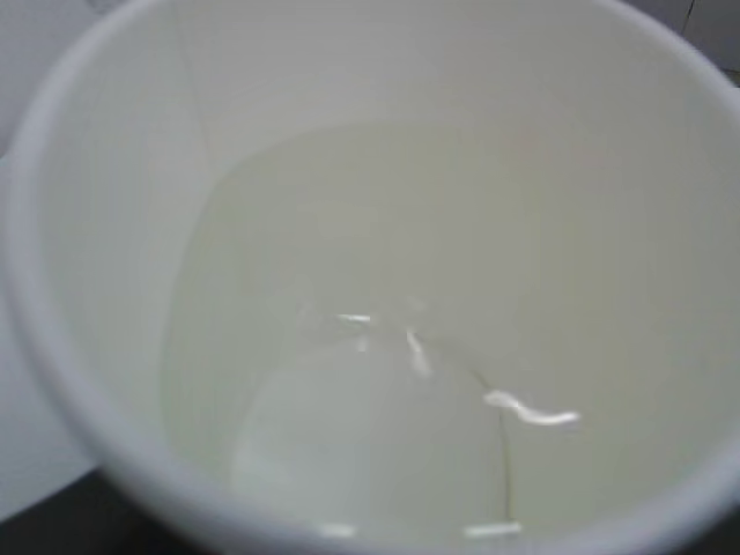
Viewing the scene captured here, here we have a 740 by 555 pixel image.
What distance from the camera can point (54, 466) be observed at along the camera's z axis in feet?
0.884

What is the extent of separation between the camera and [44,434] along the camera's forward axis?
0.282m

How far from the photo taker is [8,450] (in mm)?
275
